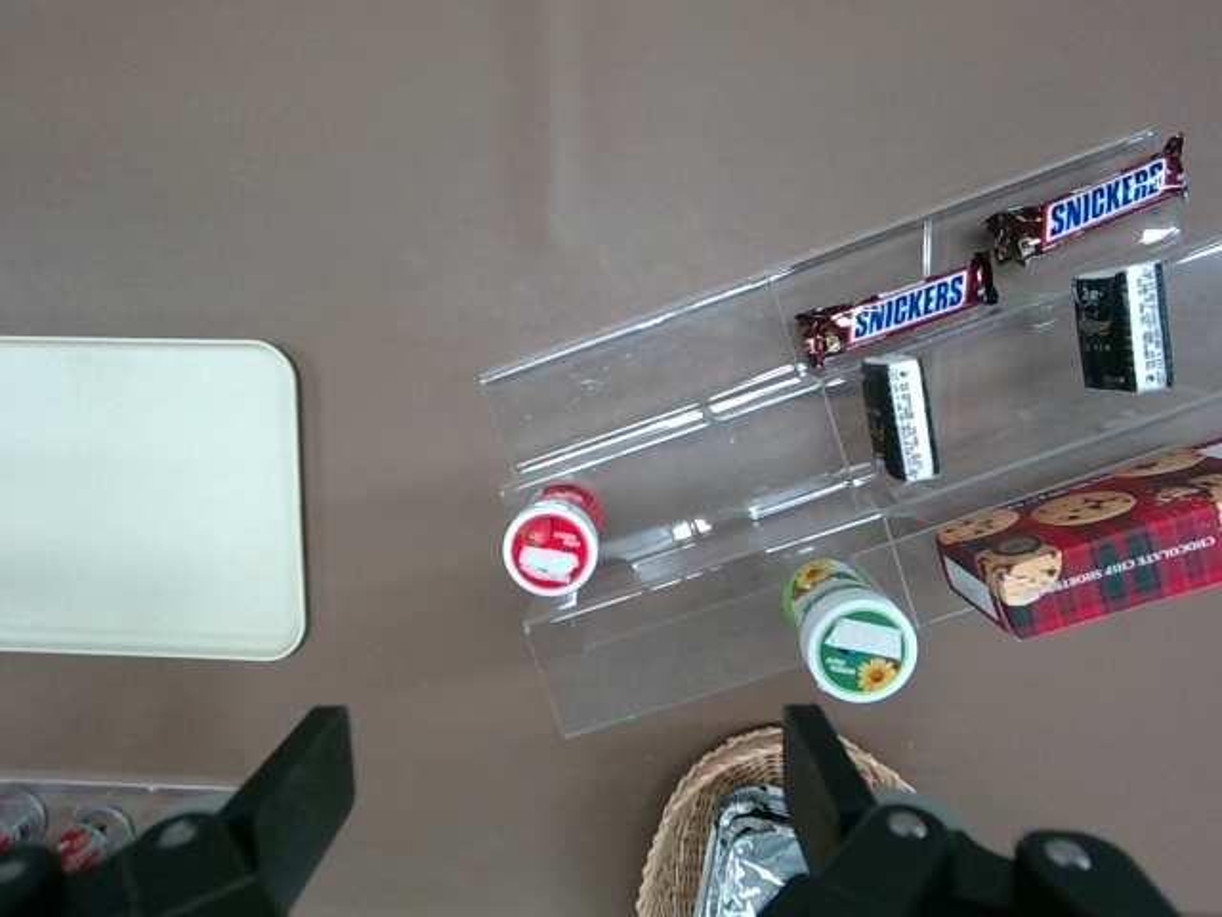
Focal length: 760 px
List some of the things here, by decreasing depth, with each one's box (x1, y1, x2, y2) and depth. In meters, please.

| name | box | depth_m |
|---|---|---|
| brown wicker basket | [636, 726, 913, 917] | 0.586 |
| clear plastic display rack | [481, 132, 1222, 736] | 0.570 |
| silver foil package | [693, 783, 806, 917] | 0.522 |
| Snickers candy bar | [796, 252, 999, 371] | 0.487 |
| Snickers candy bar | [861, 353, 939, 483] | 0.425 |
| white red-labeled container | [502, 483, 601, 596] | 0.425 |
| white green-labeled container | [783, 560, 918, 703] | 0.343 |

